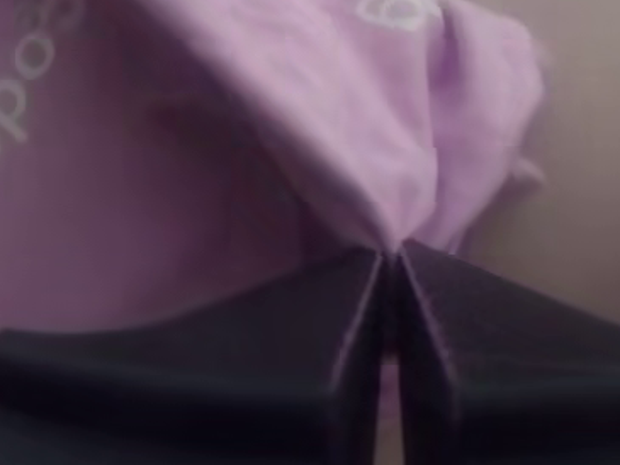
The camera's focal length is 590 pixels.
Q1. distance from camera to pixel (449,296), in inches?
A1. 2.8 inches

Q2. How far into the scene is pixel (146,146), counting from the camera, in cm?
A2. 20.5 centimetres

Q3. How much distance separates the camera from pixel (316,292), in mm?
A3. 77 millimetres

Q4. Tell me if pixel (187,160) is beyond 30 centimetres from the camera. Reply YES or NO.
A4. NO

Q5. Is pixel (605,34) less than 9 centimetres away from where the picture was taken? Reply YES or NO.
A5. NO

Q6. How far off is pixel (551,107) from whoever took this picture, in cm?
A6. 18.9 centimetres

